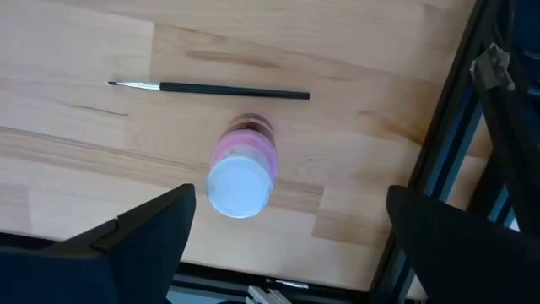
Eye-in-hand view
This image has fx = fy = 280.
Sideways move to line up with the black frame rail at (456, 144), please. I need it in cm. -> 11.8 cm to the right
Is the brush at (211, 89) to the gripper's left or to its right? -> left
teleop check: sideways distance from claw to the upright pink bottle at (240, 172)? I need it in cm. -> 2.1 cm to the left
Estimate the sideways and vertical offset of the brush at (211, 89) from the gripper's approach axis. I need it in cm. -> 5.1 cm to the left, then 2.8 cm up
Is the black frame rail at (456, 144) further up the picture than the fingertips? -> yes
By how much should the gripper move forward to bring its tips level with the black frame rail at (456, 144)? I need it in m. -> 0.080 m
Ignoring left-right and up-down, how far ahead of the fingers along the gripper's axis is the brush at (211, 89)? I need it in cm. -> 10.0 cm
